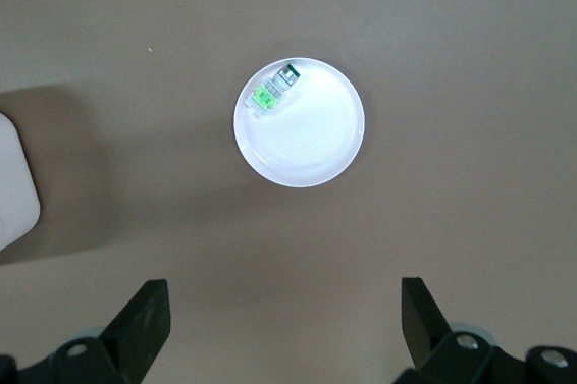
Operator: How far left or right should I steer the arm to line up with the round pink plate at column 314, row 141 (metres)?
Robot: Right by 0.019 metres.
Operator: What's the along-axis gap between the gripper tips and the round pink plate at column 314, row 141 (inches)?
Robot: 16.3 inches.
